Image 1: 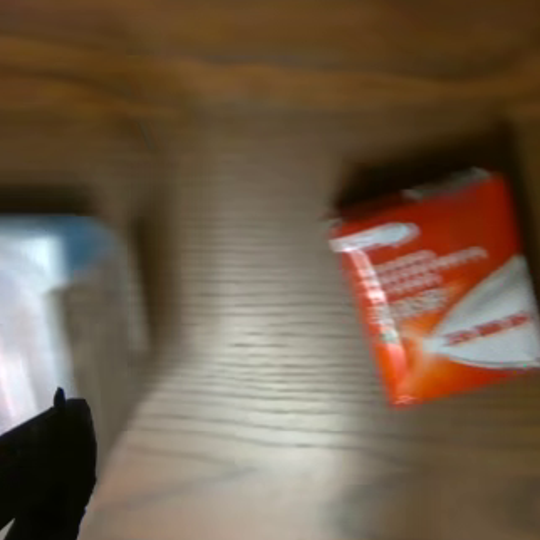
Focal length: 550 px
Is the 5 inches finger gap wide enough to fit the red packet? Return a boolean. True
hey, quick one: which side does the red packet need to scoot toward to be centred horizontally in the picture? Left
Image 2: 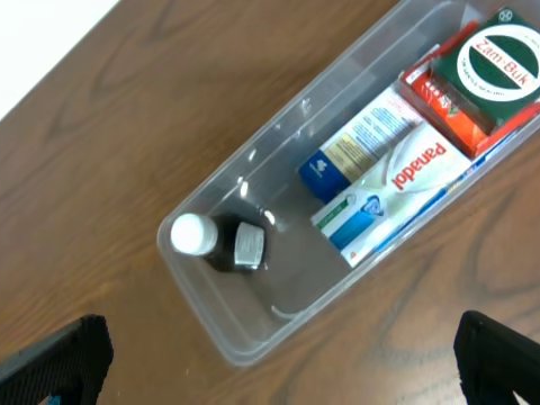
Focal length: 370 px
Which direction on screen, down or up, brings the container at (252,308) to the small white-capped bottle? Up
